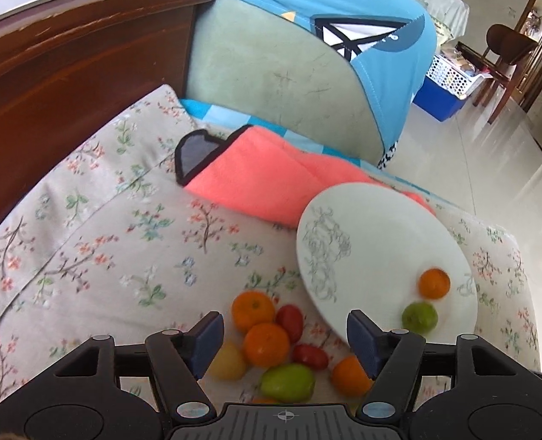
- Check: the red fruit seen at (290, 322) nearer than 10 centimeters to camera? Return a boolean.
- false
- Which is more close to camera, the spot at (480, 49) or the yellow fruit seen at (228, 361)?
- the yellow fruit seen at (228, 361)
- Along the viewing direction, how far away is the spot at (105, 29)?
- roughly 22.8 centimeters
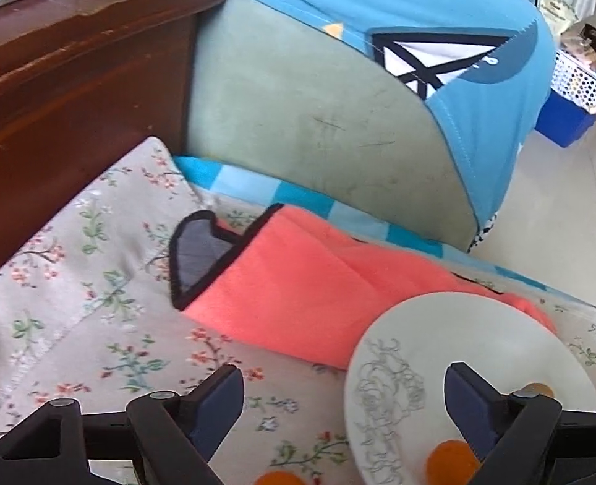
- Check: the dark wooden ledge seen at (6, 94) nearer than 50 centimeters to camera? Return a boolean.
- true
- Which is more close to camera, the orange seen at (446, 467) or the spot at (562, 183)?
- the orange seen at (446, 467)
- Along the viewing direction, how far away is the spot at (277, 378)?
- roughly 28.2 centimeters
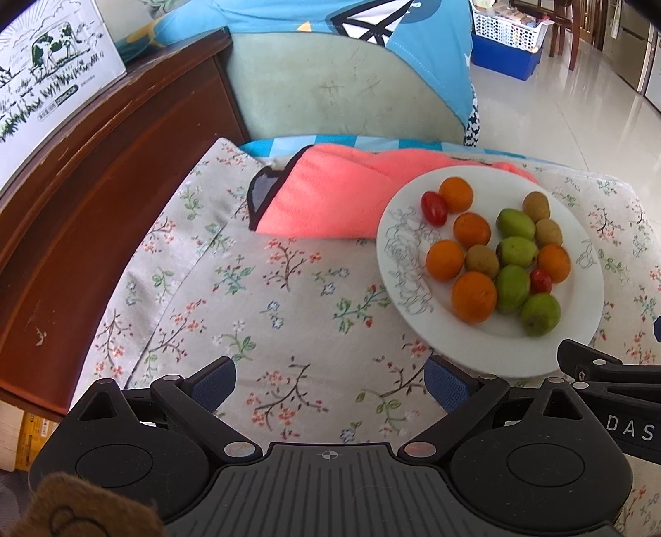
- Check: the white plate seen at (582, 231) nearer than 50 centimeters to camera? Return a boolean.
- true
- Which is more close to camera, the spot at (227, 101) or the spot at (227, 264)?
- the spot at (227, 264)
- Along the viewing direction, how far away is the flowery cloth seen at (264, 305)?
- roughly 24.5 centimeters
